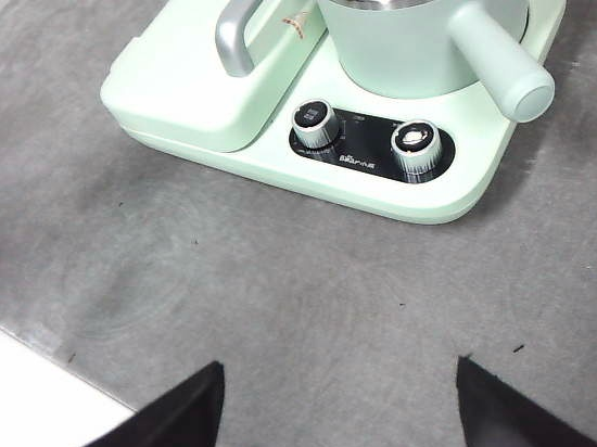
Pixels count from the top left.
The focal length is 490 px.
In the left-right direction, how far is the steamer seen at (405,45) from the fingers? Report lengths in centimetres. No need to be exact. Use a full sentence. The lateral move that lines the hand up with the steamer seen at (405,45) is 5 centimetres right.
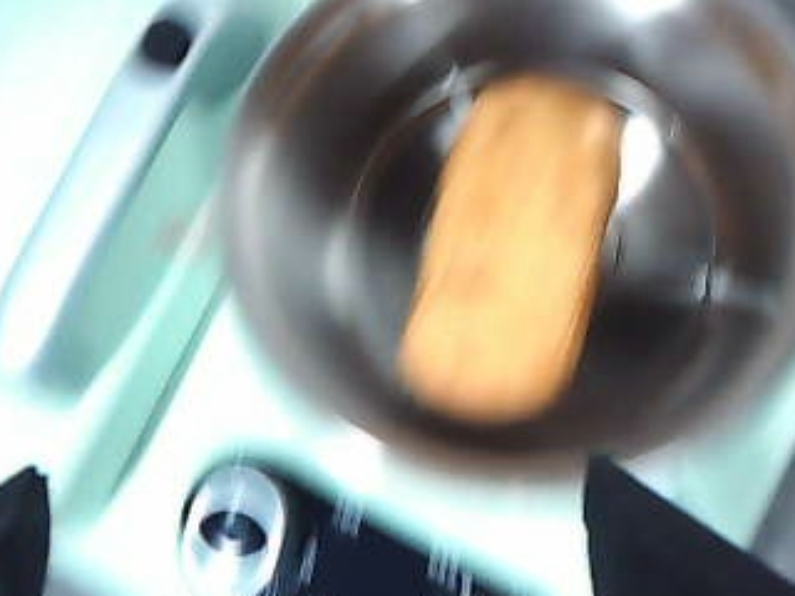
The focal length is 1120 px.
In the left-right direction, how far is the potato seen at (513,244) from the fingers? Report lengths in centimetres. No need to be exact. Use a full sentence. The lateral move that lines the hand up with the potato seen at (513,244) is 5 centimetres right.
